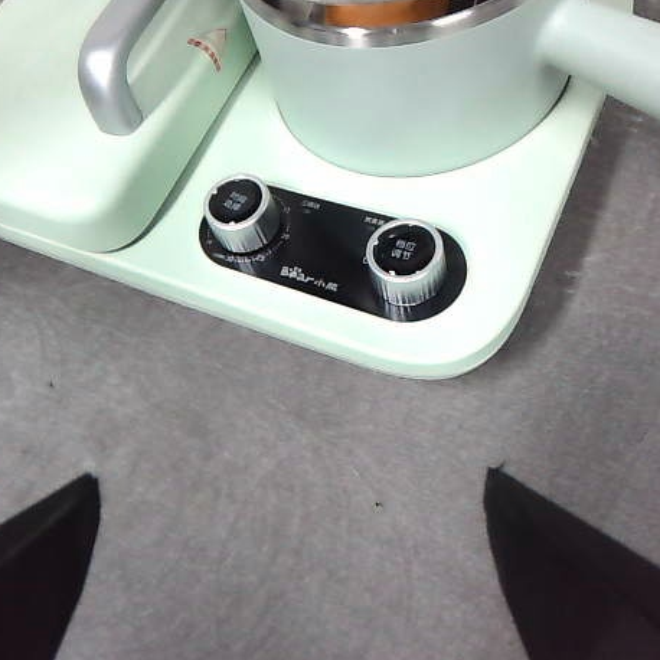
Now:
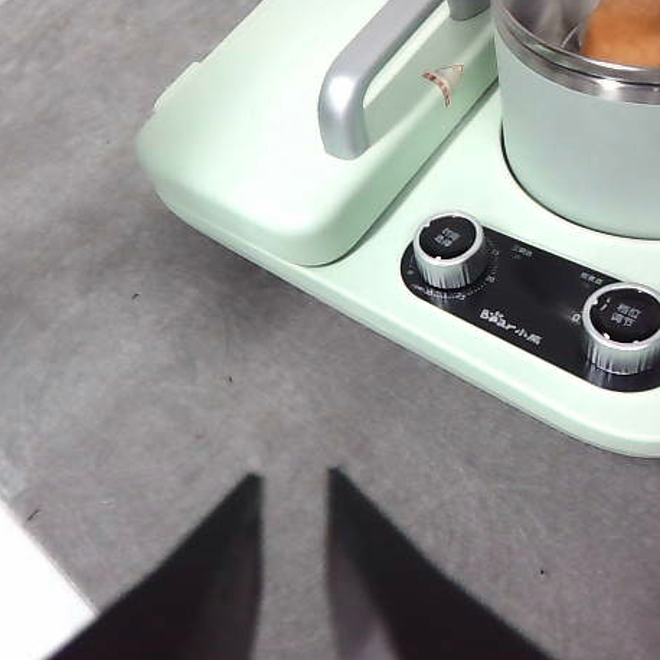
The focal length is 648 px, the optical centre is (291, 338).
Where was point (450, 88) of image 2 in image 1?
[217, 53]
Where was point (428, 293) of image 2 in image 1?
[230, 259]
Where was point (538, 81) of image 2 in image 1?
[287, 39]
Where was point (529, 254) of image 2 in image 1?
[317, 207]
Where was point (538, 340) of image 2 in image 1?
[335, 288]
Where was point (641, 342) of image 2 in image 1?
[421, 271]
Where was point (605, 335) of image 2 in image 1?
[391, 271]
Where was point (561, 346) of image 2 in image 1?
[357, 290]
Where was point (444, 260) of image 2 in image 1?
[236, 223]
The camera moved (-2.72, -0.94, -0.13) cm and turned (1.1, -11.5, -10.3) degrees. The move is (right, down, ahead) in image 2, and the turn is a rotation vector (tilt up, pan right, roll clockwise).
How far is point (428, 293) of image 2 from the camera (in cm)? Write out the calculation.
In image 1: (230, 259)
Lens distortion: small
With the camera's turn undone = (230, 259) rotated by (-1.1, 11.5, 10.3) degrees = (374, 273)
Disparity in x = 374 − 428 = -54 px
Pixels from centre = 374 − 291 = 83 px
Depth = (focal length × move right − pixels from centre × move ahead) / disparity = (648 × (-2.72) − 83 × (-0.13)) / (-54) = (-1762.56 − (-10.79)) / (-54) = -1751.77 / (-54) = 32.4 cm
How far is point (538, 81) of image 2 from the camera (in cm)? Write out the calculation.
In image 1: (287, 39)
Lens distortion: small
With the camera's turn undone = (287, 39) rotated by (-1.1, 11.5, 10.3) degrees = (472, 62)
Disparity in x = 472 − 538 = -66 px
Pixels from centre = 472 − 291 = 181 px
Depth = (focal length × move right − pixels from centre × move ahead) / disparity = (648 × (-2.72) − 181 × (-0.13)) / (-66) = (-1762.56 − (-23.53)) / (-66) = -1739.03 / (-66) = 26.3 cm
